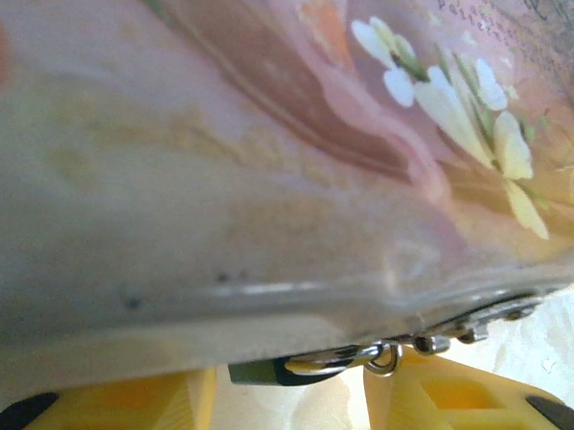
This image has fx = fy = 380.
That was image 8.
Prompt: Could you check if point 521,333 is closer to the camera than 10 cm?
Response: No

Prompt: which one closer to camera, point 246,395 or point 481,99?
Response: Point 481,99 is nearer.

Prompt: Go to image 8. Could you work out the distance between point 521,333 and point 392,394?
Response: roughly 16.9 cm

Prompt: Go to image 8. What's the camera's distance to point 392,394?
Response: It's 7.1 cm away.

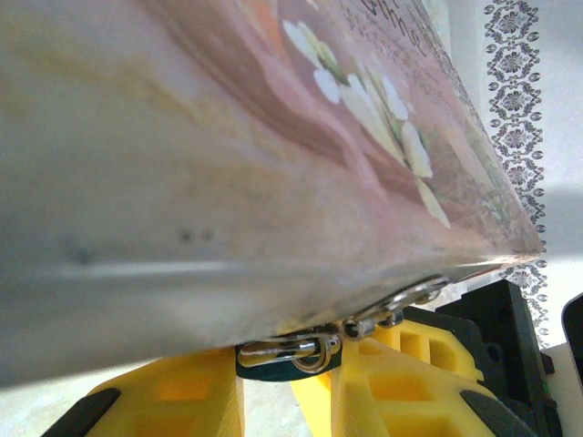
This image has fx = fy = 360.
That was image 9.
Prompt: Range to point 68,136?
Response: Somewhere near 3.8 cm.

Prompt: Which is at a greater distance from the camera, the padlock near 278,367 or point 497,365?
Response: That would be point 497,365.

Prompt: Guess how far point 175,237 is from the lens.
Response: Depth: 4.3 cm.

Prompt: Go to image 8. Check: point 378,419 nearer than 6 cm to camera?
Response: No

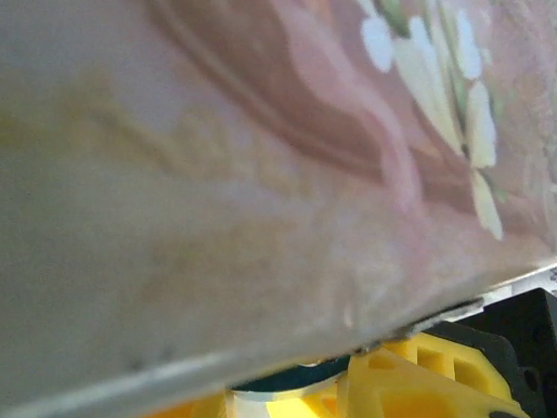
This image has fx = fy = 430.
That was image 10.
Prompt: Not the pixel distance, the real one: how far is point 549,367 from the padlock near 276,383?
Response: Looks like 10.1 cm.

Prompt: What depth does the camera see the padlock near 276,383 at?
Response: It's about 8.3 cm away.

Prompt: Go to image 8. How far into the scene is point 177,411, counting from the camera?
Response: Looks like 6.4 cm.

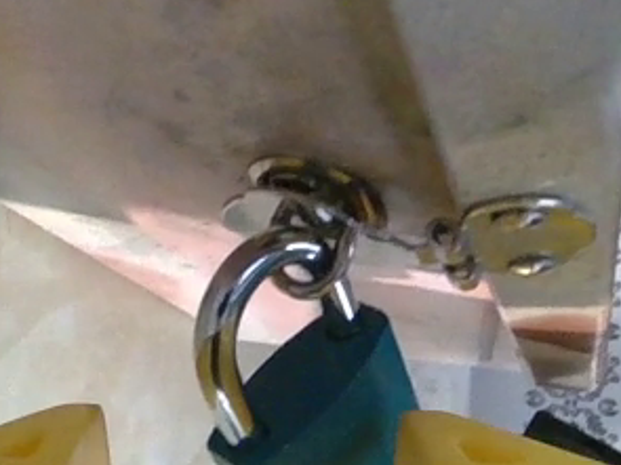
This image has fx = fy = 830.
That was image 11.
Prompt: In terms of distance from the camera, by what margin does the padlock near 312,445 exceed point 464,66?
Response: I'd say 3.2 cm.

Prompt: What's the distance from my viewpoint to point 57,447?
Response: 8.0 cm from the camera.

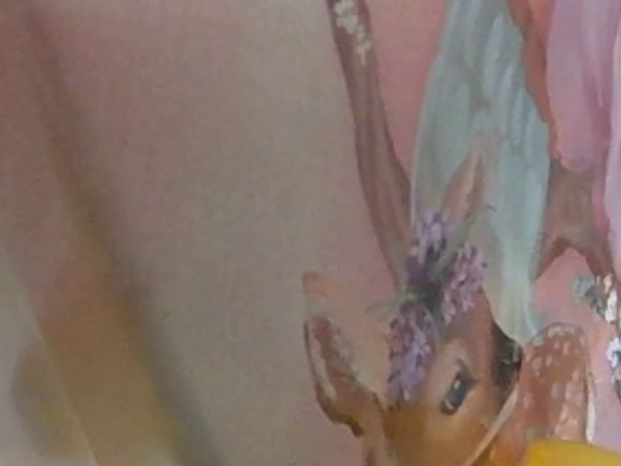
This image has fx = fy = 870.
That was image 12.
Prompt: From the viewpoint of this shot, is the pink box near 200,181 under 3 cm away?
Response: No

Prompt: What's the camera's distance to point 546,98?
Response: I'd say 9.3 cm.

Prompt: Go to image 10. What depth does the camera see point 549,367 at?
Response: Estimated at 13.3 cm.

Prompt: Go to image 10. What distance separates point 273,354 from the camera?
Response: Close to 7.5 cm.

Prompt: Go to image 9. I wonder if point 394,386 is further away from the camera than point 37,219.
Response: Yes

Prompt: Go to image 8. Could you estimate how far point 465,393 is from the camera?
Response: That's 7.0 cm.

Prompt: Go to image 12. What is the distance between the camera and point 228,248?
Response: Around 6.2 cm.

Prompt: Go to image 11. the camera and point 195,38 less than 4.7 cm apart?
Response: No

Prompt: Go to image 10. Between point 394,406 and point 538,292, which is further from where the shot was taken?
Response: Point 538,292, it's more distant.

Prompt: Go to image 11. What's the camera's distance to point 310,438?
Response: Somewhere near 9.3 cm.

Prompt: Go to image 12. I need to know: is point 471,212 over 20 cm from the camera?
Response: No

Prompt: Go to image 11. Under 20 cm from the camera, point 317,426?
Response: Yes

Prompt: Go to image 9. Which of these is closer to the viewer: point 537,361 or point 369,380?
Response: Point 369,380 is the nearer one.

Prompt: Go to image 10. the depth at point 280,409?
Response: Close to 11.2 cm.

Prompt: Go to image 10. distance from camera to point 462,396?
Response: Roughly 6.7 cm.

